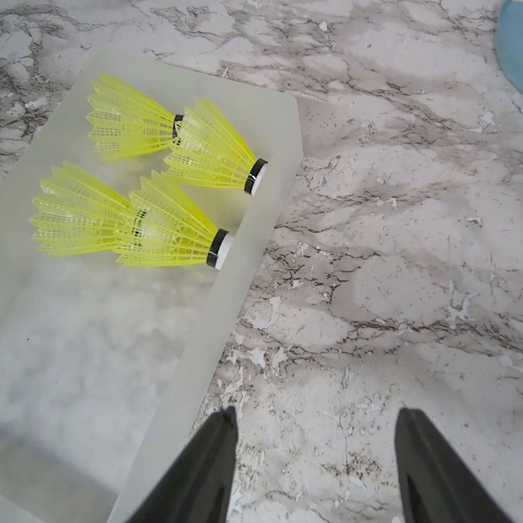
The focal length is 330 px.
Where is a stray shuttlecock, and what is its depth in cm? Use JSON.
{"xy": [169, 235], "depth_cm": 21.2}
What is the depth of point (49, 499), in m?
0.20
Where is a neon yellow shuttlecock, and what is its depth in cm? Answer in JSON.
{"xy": [133, 127], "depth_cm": 24.8}
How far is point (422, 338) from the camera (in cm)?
22.2
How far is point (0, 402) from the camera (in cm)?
22.6
